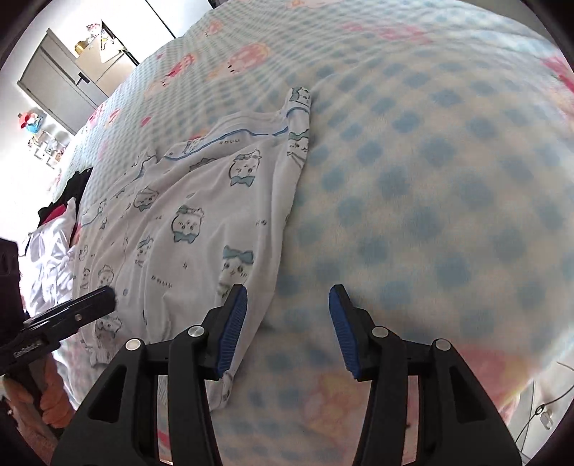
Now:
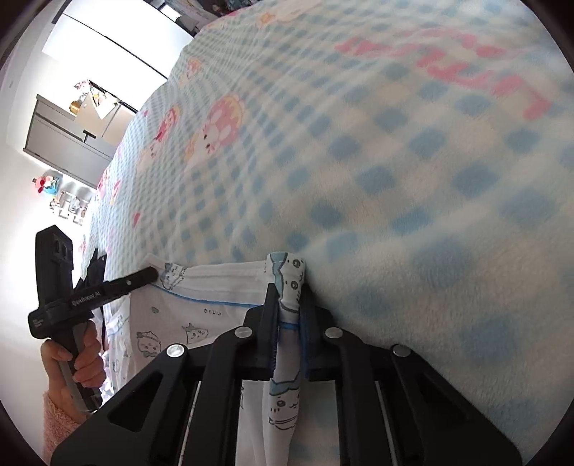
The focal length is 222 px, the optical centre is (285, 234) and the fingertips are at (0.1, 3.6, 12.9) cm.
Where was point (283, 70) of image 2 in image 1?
[303, 33]
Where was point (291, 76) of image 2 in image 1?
[310, 35]
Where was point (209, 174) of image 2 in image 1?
[235, 81]
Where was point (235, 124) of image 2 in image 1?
[261, 58]
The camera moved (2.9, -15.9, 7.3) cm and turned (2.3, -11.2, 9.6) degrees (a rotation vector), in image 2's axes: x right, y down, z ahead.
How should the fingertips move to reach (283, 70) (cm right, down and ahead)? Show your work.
Match in image 1: (303, 33)
Lens distortion: too large to triangulate
Depth ≈ 20.3 cm
Right of the camera ≈ -0.2 cm
Down from the camera ≈ -18.9 cm
Offset = (right, down, depth) - fingertips = (-0.2, -18.9, 20.3) - (0.1, 3.6, 12.9) = (-0.3, -22.5, 7.4) cm
Between the fingers? no
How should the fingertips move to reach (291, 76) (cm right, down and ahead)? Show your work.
Match in image 1: (310, 35)
Lens distortion: too large to triangulate
Depth ≈ 18.8 cm
Right of the camera ≈ 0.6 cm
Down from the camera ≈ -16.5 cm
Offset = (right, down, depth) - fingertips = (0.6, -16.5, 18.8) - (0.1, 3.6, 12.9) = (0.5, -20.1, 5.9) cm
Between the fingers? no
